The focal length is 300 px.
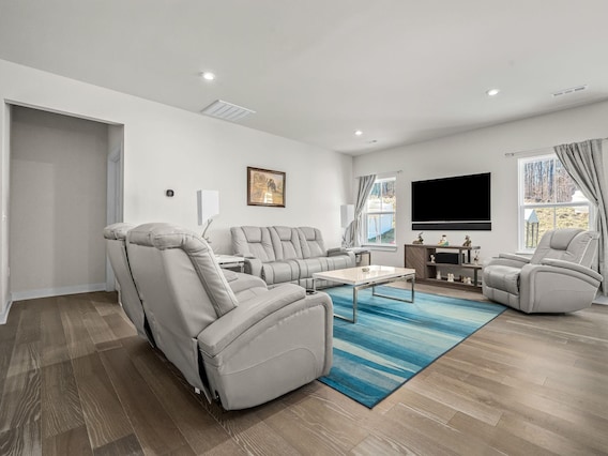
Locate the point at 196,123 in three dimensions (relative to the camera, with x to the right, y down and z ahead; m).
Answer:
(-1.61, -1.57, 4.65)

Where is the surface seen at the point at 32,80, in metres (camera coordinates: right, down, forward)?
(-2.92, -1.59, 3.41)

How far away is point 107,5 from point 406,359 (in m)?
3.51

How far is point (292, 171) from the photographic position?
234 inches

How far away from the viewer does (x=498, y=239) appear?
4.84 metres

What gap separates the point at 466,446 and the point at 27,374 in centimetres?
271

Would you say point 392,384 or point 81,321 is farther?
point 81,321

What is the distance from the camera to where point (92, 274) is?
4.80m

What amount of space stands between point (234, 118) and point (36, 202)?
118 inches

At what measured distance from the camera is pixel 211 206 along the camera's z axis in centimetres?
420

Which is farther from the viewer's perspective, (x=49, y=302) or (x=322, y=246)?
(x=322, y=246)

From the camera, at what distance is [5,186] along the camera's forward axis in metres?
3.49

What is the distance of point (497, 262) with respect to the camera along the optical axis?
163 inches

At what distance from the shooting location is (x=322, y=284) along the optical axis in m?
4.90

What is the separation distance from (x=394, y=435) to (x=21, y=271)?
5.13 metres

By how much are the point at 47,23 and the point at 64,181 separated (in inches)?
103

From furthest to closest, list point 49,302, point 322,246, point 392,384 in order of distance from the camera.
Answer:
point 322,246 > point 49,302 > point 392,384

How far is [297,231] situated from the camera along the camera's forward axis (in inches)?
215

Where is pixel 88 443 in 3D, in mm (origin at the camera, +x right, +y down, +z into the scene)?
(-980, 983, 1430)

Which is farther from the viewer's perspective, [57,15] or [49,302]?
[49,302]

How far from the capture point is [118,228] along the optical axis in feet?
7.05

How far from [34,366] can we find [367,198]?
5.97m

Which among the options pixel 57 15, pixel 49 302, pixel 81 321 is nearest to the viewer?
pixel 57 15
